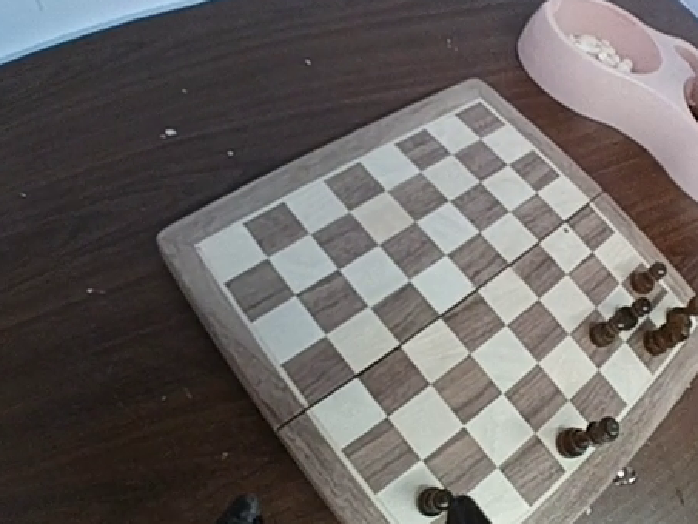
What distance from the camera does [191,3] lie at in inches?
18.69

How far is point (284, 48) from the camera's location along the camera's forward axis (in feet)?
1.45

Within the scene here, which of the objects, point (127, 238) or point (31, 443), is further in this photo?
point (127, 238)

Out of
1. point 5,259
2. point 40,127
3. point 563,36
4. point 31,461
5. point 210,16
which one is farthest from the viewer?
point 210,16

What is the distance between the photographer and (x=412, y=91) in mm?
428

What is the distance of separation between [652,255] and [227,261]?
298 mm

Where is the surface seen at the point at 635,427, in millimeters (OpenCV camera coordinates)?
(176, 103, 275)

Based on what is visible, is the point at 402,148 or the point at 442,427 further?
the point at 402,148

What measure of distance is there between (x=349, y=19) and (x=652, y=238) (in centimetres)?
34.8

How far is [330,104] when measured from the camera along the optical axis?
41.2 centimetres

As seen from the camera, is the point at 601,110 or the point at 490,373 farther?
the point at 601,110

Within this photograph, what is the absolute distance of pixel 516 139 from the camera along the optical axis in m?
0.38

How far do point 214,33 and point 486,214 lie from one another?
30.8 centimetres

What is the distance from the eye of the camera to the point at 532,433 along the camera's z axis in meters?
0.27

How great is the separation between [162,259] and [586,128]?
14.79 inches

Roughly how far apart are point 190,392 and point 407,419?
12.7 centimetres

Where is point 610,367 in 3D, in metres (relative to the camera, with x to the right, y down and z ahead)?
(0.164, 0.067, 0.293)

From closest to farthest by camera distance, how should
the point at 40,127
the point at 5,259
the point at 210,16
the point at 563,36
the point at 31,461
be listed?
1. the point at 31,461
2. the point at 5,259
3. the point at 40,127
4. the point at 563,36
5. the point at 210,16

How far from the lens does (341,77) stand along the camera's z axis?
0.43m

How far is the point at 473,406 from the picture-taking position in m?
0.28

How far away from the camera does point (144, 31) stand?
44.6 cm

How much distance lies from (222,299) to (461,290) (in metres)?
0.14

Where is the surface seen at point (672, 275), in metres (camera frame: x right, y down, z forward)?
(0.238, 0.011, 0.331)
